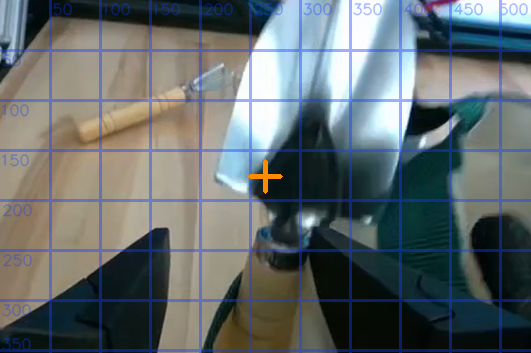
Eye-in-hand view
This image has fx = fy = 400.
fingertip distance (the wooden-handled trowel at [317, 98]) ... 0.044m
